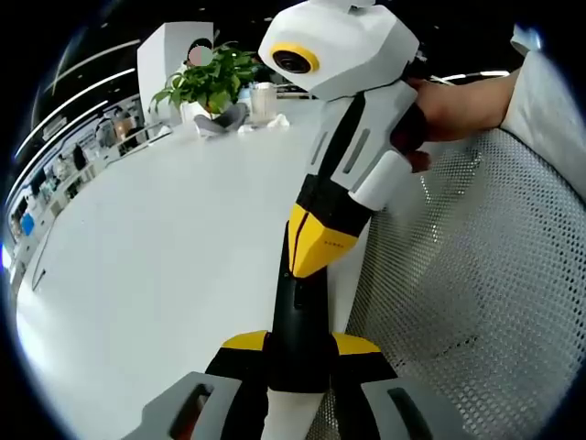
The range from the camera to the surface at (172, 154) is 42.1 centimetres.
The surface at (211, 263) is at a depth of 17.1 centimetres.
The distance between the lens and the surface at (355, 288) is 15.3 centimetres.
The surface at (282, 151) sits 35.8 centimetres from the camera.
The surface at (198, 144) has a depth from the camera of 44.9 centimetres.
